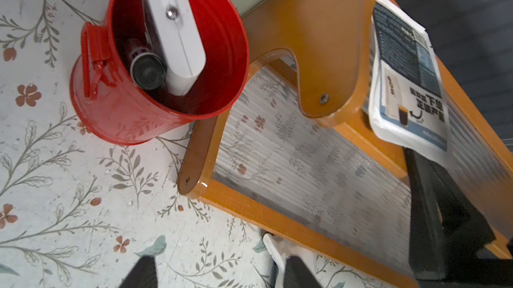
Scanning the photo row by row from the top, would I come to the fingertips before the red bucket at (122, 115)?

No.

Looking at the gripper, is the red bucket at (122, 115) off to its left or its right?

Left.

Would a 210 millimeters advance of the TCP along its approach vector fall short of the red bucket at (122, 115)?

No.

